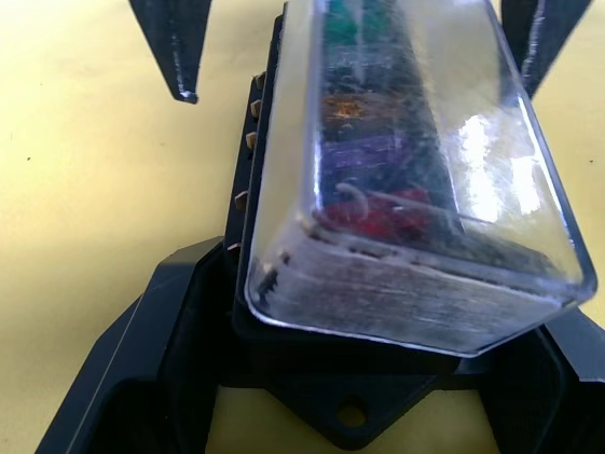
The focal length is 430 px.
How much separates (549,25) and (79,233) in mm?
109

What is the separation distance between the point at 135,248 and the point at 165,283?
36 millimetres

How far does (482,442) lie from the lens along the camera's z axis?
7.8 centimetres

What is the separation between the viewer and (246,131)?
111 mm

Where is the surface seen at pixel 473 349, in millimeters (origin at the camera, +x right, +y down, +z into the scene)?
(26, 19, 65)

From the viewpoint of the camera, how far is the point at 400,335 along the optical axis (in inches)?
2.45

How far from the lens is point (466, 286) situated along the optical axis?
0.169 ft

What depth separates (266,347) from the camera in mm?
66

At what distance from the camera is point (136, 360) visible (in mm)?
58

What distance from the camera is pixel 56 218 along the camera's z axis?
0.108m

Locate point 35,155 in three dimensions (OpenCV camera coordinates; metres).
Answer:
(-0.080, -0.021, 0.124)

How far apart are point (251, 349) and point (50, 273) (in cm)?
5.9

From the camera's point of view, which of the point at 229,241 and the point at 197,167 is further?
the point at 197,167

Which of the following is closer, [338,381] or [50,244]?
[338,381]

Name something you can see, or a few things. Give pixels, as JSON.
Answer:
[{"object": "clear cover", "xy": [417, 164]}]

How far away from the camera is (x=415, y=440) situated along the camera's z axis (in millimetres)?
79

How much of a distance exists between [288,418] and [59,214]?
0.255ft
